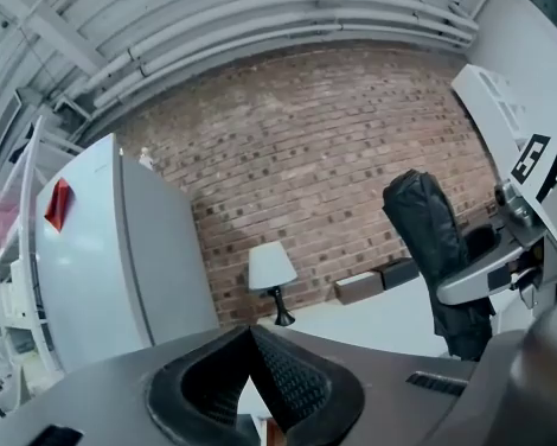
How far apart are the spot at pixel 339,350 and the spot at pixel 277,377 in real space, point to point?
~3.3 cm
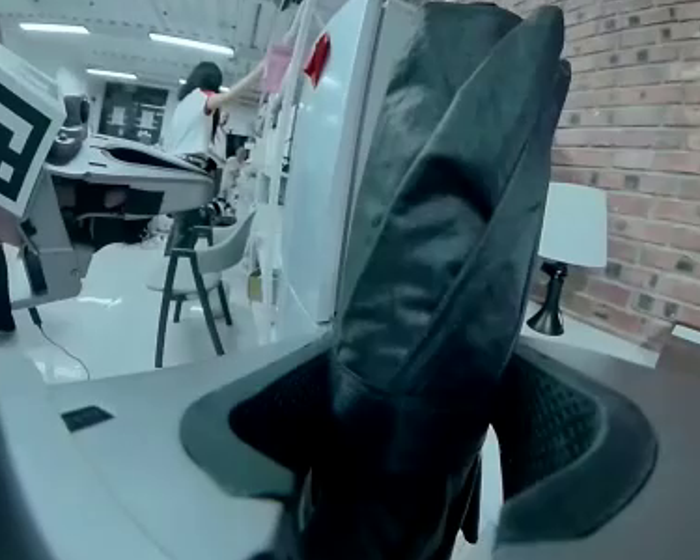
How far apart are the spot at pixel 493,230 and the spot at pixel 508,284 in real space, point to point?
~1.5 cm
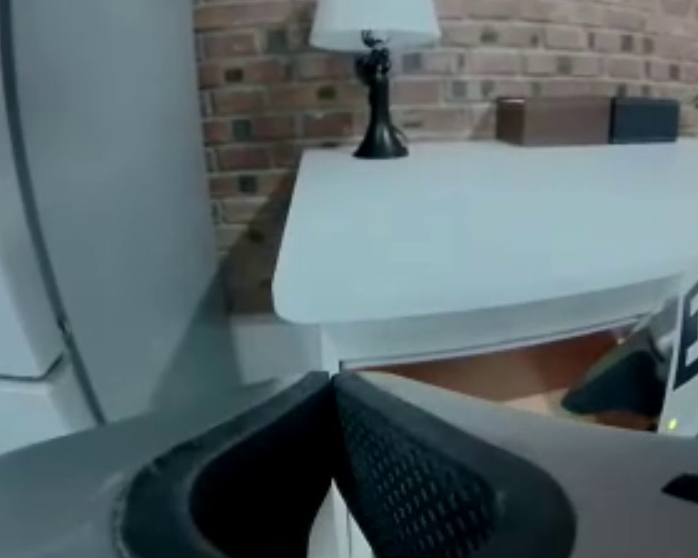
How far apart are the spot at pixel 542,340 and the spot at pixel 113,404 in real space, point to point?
~39.3 cm
